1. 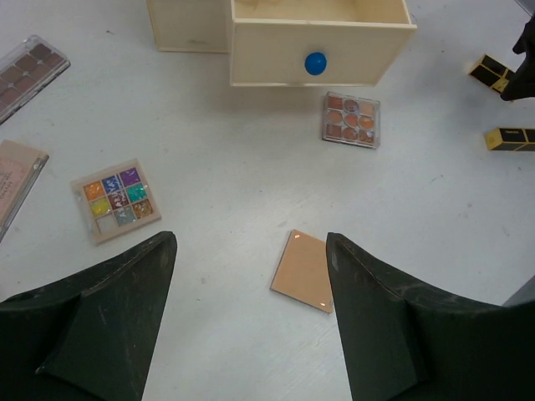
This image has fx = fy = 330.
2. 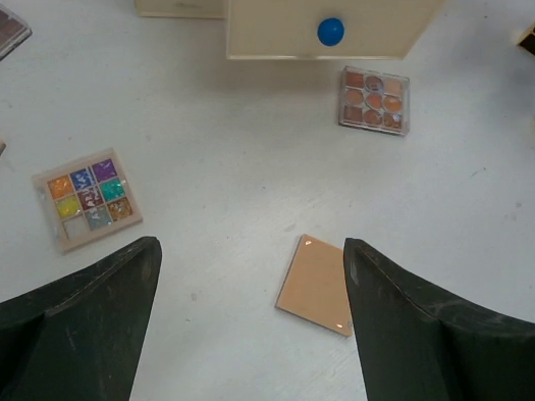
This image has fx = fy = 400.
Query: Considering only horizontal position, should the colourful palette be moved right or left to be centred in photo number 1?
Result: right
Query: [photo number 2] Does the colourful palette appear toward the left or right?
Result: left
